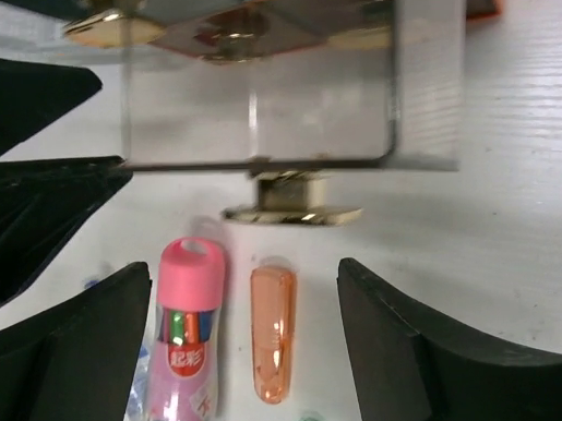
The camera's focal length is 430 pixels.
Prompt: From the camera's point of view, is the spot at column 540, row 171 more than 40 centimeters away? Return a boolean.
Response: false

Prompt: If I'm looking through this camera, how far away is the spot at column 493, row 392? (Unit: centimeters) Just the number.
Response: 5.2

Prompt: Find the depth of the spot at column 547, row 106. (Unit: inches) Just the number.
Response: 7.3

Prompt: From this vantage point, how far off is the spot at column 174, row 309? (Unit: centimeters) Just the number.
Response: 26.0

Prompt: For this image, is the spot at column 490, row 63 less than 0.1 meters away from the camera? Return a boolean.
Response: false

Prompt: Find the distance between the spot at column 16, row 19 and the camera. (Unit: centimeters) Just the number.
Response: 42.3

